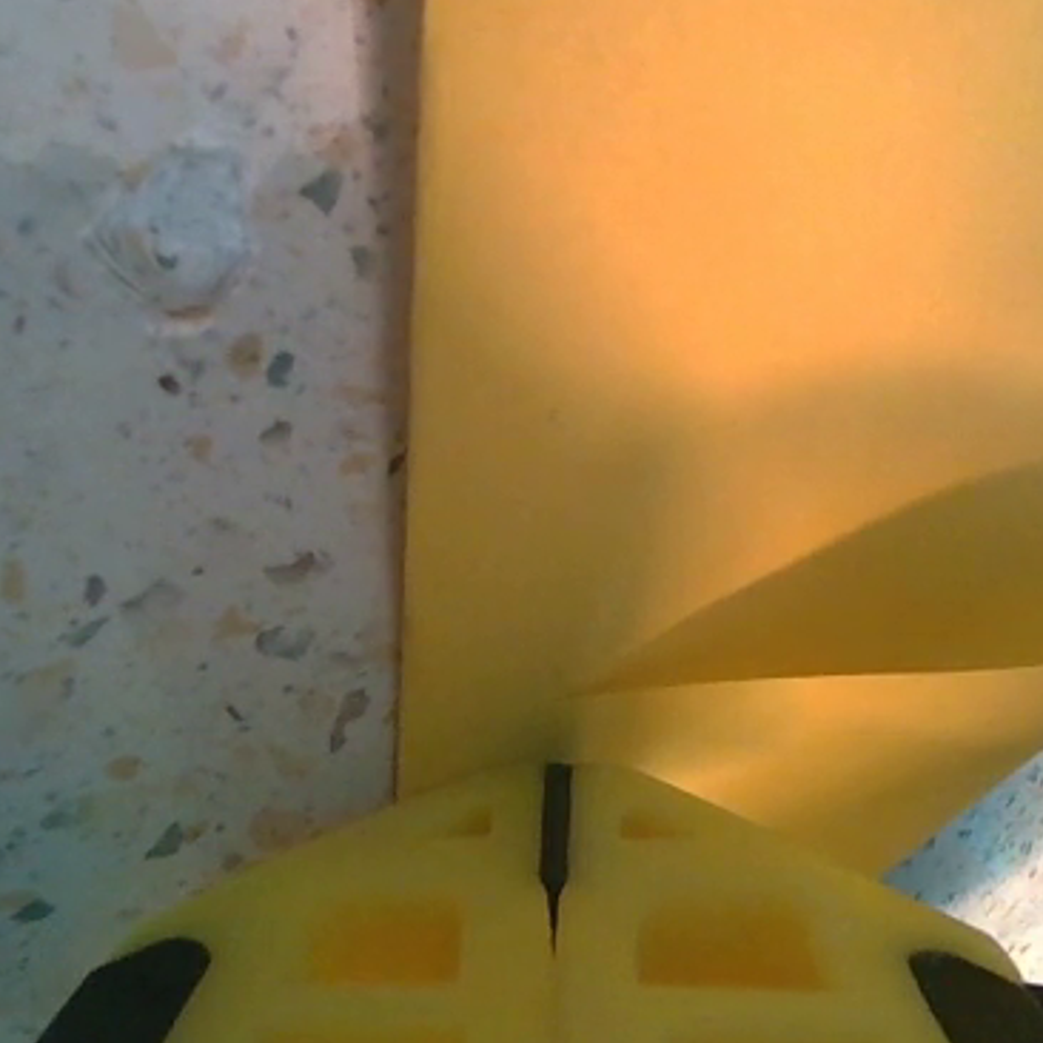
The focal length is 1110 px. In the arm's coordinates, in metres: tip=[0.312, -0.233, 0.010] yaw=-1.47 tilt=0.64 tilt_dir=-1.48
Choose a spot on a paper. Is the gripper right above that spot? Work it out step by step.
Paper: at (827, 161)
Spot straight below the gripper: (542, 806)
Offset right in the picture ≈ 0.026 m
Offset up in the picture ≈ 0.052 m
Picture right, in the arm's axes = (cos(yaw), sin(yaw)) = (cos(-1.47), sin(-1.47)) = (0.101, -0.995)
Picture up, in the arm's axes = (-sin(yaw), cos(yaw)) = (0.995, 0.101)
Move = offset right × picture right + offset up × picture up = 0.026 × (0.101, -0.995) + 0.052 × (0.995, 0.101) = (0.054, -0.021) m
Goal = tip + move = (0.312, -0.233) + (0.054, -0.021) = (0.366, -0.254) m
Distance to move = √(0.054² + (-0.021)²) = 0.058 m
Lined up (within 0.02 m)? 0.058 ≥ 0.02, so no
